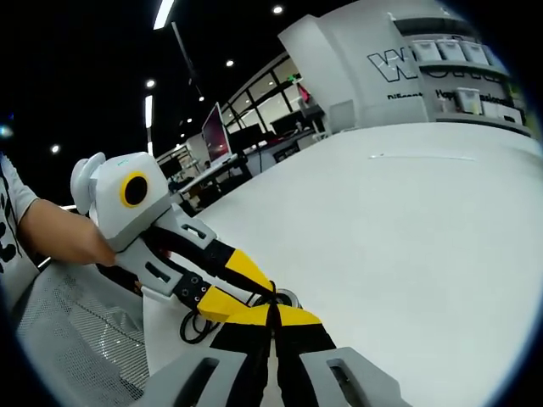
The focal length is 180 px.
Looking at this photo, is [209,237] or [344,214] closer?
[209,237]

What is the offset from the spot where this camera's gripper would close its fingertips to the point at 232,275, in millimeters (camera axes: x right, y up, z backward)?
(-36, 14, -10)

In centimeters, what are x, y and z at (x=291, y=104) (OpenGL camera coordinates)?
(34.4, 210.4, -291.5)

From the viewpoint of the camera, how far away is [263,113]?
3431 millimetres

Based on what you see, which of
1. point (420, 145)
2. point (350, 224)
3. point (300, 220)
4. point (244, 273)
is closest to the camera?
point (244, 273)

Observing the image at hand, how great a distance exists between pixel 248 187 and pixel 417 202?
0.485 meters

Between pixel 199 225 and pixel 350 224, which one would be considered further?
pixel 350 224

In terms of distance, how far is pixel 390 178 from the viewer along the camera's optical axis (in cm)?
25.4

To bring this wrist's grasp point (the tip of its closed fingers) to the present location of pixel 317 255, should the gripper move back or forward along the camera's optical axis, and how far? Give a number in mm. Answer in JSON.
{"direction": "forward", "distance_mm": 59}

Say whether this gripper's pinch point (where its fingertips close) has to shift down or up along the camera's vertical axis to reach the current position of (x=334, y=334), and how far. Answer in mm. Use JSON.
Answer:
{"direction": "down", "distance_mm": 24}

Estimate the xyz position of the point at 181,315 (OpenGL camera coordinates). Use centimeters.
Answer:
(-11.3, -12.4, -17.6)

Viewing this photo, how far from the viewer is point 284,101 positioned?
2943 mm

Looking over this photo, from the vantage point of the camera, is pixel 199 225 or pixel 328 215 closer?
pixel 199 225

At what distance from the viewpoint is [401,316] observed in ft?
0.288

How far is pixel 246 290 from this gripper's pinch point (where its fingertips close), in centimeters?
3.1

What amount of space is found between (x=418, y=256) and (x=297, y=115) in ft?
9.471

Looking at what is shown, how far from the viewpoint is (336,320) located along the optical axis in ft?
0.369

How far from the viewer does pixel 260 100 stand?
128.80 inches

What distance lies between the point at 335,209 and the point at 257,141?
7.675 ft

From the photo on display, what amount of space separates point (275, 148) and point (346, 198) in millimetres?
1791

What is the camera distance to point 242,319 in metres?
0.080

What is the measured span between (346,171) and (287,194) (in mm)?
139

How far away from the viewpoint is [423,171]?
0.222 meters

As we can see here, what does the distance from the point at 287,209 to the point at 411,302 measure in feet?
0.801

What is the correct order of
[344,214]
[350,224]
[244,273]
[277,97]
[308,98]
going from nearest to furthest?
1. [244,273]
2. [350,224]
3. [344,214]
4. [308,98]
5. [277,97]

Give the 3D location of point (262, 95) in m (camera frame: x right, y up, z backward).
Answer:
(-0.225, 2.542, -3.163)

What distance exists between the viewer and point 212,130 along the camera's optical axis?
28.02 inches
